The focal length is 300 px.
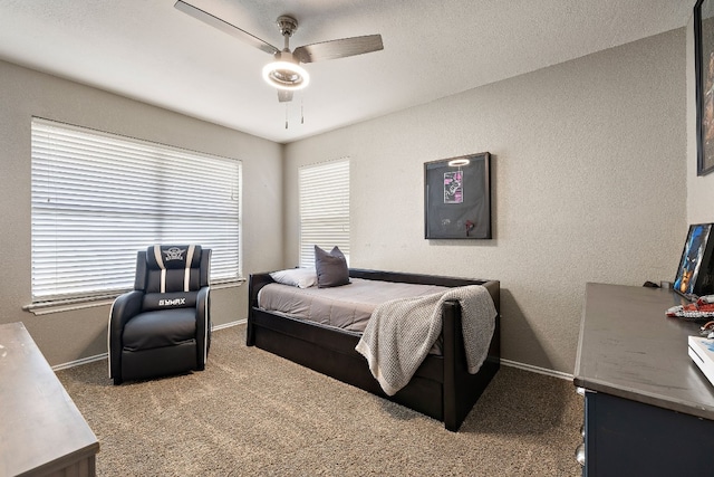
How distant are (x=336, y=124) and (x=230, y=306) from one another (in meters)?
2.84

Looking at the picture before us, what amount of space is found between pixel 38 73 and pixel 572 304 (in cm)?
509

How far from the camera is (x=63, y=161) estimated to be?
2.87 metres

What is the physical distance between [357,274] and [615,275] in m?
2.48

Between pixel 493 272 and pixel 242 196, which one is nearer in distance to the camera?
pixel 493 272

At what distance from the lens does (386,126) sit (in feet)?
12.0

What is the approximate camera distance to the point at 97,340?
301 cm

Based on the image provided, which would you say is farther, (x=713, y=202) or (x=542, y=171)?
(x=542, y=171)

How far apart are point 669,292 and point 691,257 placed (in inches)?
9.7

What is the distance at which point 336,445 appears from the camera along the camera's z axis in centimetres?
176

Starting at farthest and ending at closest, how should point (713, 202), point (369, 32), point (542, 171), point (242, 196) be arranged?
1. point (242, 196)
2. point (542, 171)
3. point (369, 32)
4. point (713, 202)

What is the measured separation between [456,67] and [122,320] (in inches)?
139

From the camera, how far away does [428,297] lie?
7.07 feet

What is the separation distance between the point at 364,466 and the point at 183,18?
9.82ft

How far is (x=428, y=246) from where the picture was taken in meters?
3.33

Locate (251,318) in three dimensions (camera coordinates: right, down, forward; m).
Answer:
(-1.19, 0.90, 3.38)

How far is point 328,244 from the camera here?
14.2 ft

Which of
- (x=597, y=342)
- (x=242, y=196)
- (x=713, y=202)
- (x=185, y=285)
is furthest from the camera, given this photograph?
(x=242, y=196)

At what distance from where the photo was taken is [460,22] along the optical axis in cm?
208

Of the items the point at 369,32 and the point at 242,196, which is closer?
the point at 369,32

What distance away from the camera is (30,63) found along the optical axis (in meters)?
2.57

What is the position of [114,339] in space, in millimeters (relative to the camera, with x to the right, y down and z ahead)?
(-1931, 799, 2395)

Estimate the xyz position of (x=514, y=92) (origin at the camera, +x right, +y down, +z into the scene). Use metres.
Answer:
(1.45, -1.35, 2.77)
